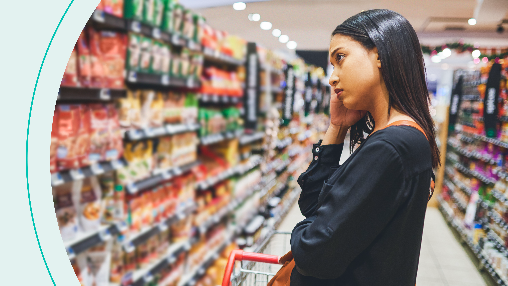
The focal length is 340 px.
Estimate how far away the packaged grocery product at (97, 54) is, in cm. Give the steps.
Opposite edges: (95, 30), (98, 87)
True size ~ 31.2 cm
Size in the image = sqrt((98 - 95)**2 + (87 - 30)**2) = 57 px
Depth = focal length * true size / size in the image = 340 * 31.2 / 57 = 186.1 cm
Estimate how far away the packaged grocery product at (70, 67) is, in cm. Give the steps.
Opposite edges: (74, 47), (73, 86)
True size ~ 19.0 cm
Size in the image = sqrt((74 - 73)**2 + (86 - 47)**2) = 39 px
Depth = focal length * true size / size in the image = 340 * 19.0 / 39 = 165.6 cm
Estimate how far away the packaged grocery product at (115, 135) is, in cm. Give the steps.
Opposite edges: (113, 103), (111, 160)
True size ~ 34.1 cm
Size in the image = sqrt((113 - 111)**2 + (160 - 103)**2) = 57 px
Depth = focal length * true size / size in the image = 340 * 34.1 / 57 = 203.4 cm
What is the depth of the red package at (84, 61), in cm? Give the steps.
Opposite edges: (84, 28), (87, 87)
True size ~ 30.3 cm
Size in the image = sqrt((87 - 84)**2 + (87 - 28)**2) = 59 px
Depth = focal length * true size / size in the image = 340 * 30.3 / 59 = 174.6 cm
